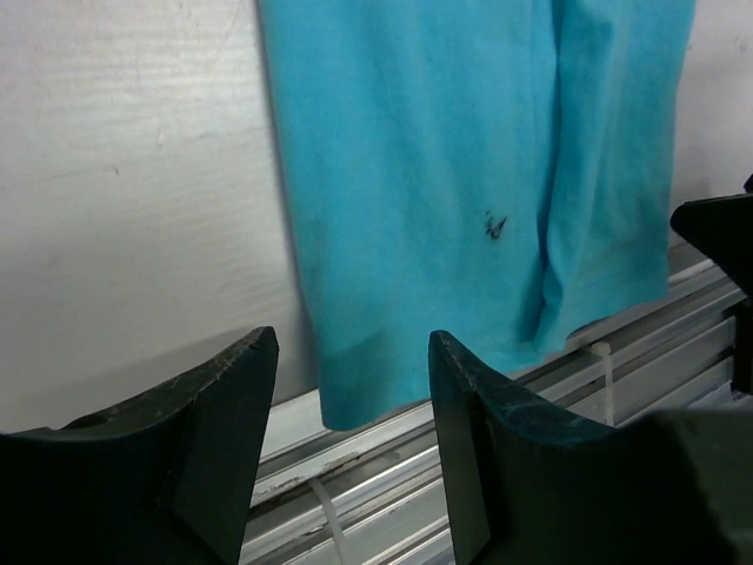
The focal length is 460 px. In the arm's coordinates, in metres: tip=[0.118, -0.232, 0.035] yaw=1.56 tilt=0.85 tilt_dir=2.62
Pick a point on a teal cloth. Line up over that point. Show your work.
Teal cloth: at (477, 146)
Going straight down, the gripper lands at: (332, 328)
Gap right in the picture ~ 0.059 m
Gap up in the picture ~ 0.065 m
Picture right, in the arm's axes = (cos(yaw), sin(yaw)) = (cos(1.56), sin(1.56)) = (0.011, 1.000)
Picture up, in the arm's axes = (-sin(yaw), cos(yaw)) = (-1.000, 0.011)
Move = gap right * picture right + gap up * picture up = 0.059 * (0.011, 1.000) + 0.065 * (-1.000, 0.011) = (-0.064, 0.060) m
Target = tip + move = (0.118, -0.232) + (-0.064, 0.060) = (0.054, -0.172) m
Length of the move = sqrt((-0.064)**2 + 0.060**2) = 0.088 m
Lined up before moving (within 0.02 m)? 0.088 >= 0.02, so no
